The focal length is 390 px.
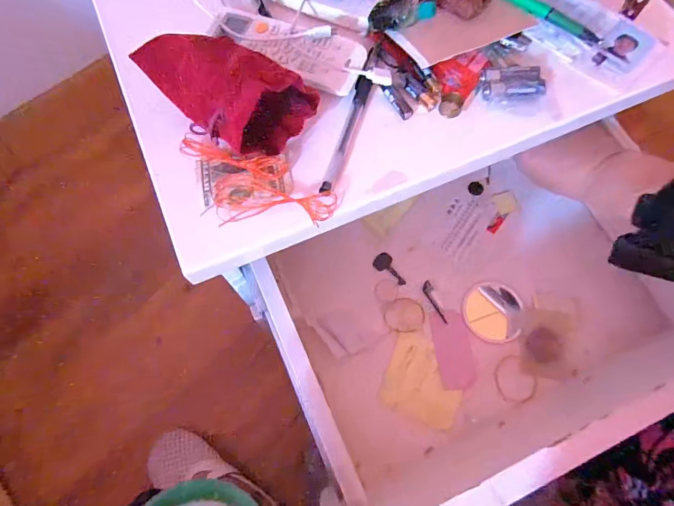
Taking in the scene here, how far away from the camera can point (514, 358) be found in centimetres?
39.9

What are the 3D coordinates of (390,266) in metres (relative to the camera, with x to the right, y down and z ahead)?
(0.060, 0.015, 0.429)

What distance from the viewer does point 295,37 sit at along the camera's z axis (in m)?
0.303

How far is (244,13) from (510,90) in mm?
227

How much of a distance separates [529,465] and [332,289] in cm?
22.9

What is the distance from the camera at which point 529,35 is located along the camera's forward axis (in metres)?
0.333

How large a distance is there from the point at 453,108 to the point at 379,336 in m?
0.226

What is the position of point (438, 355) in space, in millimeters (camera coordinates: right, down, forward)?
(104, 105, 397)

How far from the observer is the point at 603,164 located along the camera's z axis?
0.363 m

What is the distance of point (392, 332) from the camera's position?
1.315 feet

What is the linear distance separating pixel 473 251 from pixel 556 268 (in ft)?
0.302

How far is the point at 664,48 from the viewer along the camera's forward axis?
0.330 metres

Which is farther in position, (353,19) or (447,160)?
(353,19)

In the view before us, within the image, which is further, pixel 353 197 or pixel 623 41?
pixel 623 41

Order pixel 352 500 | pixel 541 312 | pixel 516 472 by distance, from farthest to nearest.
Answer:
pixel 541 312, pixel 352 500, pixel 516 472

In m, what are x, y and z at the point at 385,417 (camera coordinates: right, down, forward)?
(0.045, 0.156, 0.365)

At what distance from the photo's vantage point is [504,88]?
304mm

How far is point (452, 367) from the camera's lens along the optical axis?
39.3 centimetres

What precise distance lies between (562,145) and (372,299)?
24.0 centimetres

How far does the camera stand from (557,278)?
0.428 meters

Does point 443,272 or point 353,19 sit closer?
point 353,19

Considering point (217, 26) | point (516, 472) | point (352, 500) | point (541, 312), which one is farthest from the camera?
point (541, 312)

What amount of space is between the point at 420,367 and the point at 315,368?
10.6cm
